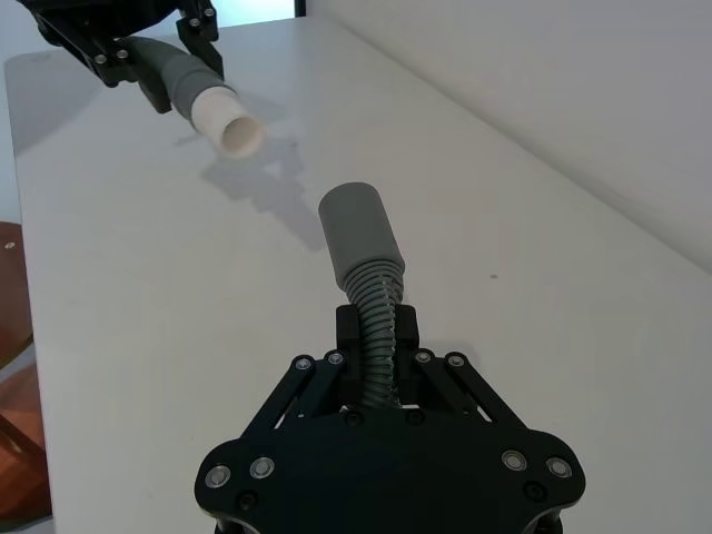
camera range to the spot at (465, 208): 42.1 cm.
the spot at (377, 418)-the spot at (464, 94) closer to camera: The spot at (377, 418).
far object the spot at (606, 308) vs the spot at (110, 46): The spot at (606, 308).
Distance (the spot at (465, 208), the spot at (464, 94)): 23.2 cm.
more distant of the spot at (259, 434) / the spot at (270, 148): The spot at (270, 148).
